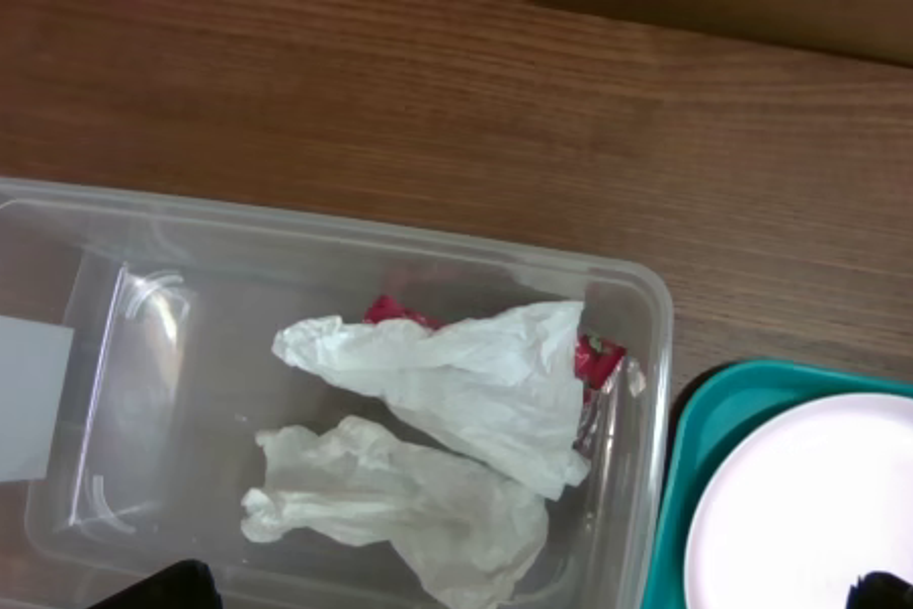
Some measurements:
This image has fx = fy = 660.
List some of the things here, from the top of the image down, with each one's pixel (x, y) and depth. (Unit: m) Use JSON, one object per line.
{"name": "red candy wrapper", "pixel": [598, 359], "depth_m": 0.335}
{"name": "crumpled white tissue", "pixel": [503, 391], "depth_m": 0.319}

